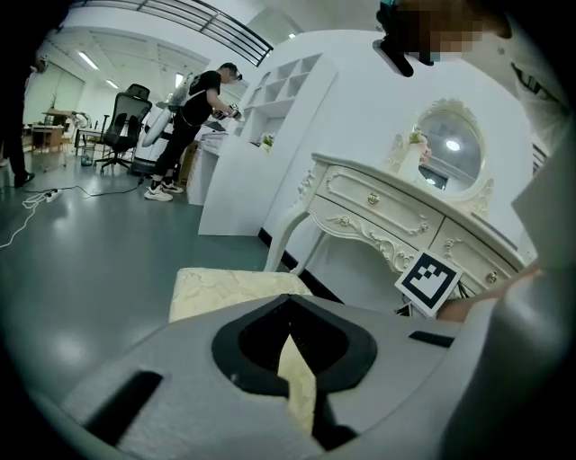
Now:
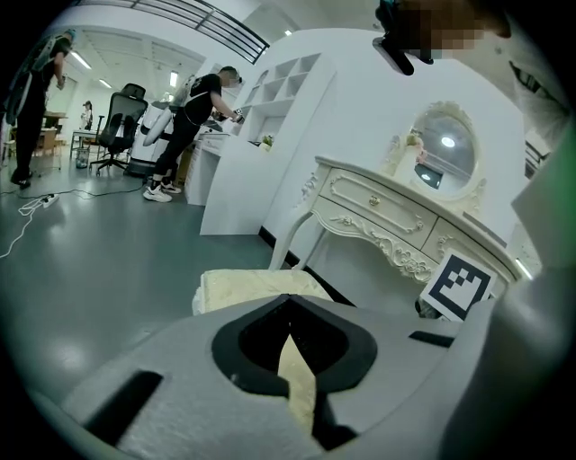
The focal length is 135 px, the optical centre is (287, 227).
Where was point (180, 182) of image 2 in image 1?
[183, 183]
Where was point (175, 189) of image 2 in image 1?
[176, 188]
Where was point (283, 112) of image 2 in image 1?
[284, 113]
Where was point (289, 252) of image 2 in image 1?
[286, 254]
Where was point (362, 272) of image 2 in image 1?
[362, 277]
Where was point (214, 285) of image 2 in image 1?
[186, 283]
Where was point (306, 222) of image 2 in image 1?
[303, 223]
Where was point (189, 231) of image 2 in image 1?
[188, 231]
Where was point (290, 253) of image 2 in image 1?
[288, 255]
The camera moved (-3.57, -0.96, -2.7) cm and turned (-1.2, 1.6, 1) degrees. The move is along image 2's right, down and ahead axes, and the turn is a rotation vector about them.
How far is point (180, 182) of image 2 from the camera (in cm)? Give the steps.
Same point in image 1: (183, 183)
Lens distortion: too large to triangulate
Depth ~ 155.1 cm
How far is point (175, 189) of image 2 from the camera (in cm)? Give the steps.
Same point in image 1: (176, 188)
Lens distortion: too large to triangulate
Depth ~ 130.7 cm
